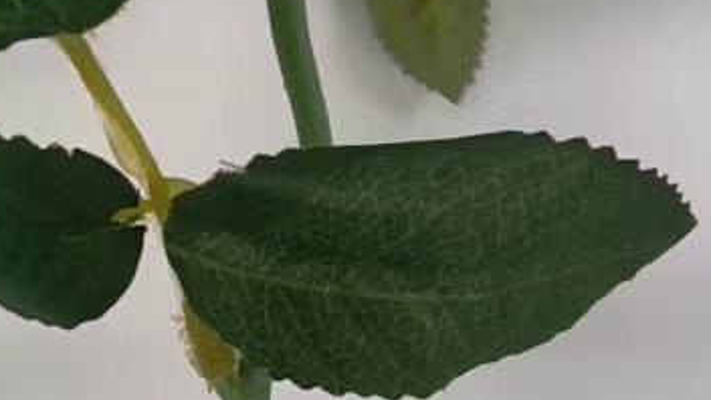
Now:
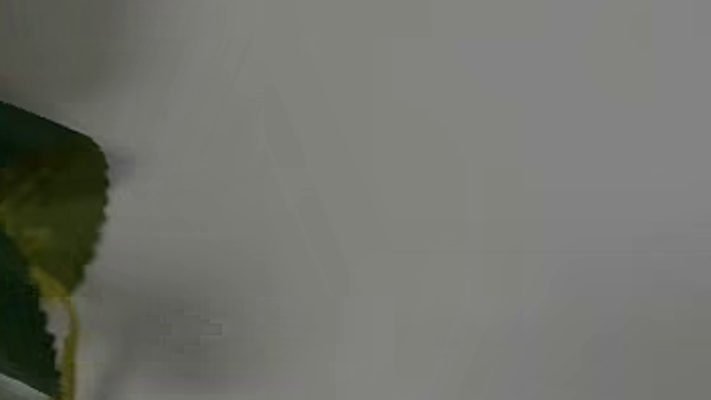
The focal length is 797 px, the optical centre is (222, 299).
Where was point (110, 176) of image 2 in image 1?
out of view
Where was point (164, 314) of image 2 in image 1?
out of view
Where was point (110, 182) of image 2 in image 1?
out of view
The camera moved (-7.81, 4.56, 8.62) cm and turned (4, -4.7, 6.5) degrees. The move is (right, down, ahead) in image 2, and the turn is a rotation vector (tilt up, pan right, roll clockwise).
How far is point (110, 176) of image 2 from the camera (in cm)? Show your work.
In image 1: out of view, so can't triangulate
Estimated depth ≈ 13.0 cm
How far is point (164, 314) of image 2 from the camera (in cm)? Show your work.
In image 1: out of view, so can't triangulate
Estimated depth ≈ 13.4 cm
